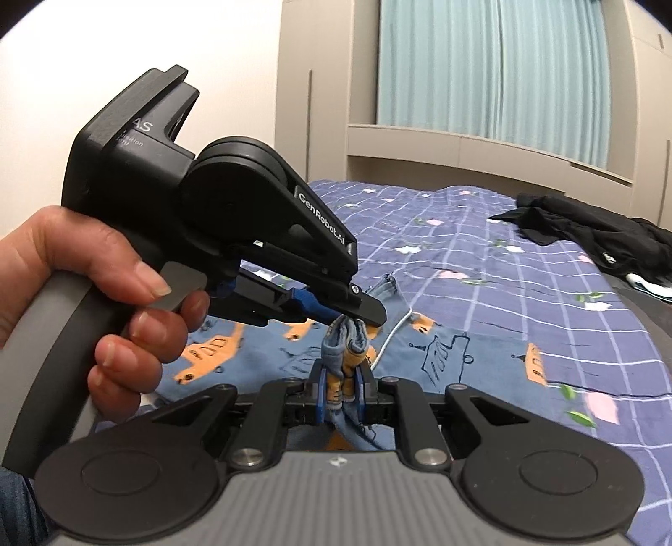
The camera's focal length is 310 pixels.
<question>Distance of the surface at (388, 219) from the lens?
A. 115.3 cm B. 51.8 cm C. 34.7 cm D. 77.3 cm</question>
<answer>D</answer>
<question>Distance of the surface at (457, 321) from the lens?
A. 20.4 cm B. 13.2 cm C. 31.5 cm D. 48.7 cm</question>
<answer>C</answer>
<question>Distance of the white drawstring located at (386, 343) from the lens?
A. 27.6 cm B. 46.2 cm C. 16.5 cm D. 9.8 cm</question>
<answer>A</answer>
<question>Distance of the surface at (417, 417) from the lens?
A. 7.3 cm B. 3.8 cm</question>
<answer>A</answer>
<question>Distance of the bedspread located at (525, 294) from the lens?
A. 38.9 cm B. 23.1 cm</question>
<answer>A</answer>
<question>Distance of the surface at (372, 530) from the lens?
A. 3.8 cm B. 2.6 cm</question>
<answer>A</answer>
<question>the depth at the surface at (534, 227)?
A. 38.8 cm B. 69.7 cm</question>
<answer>B</answer>
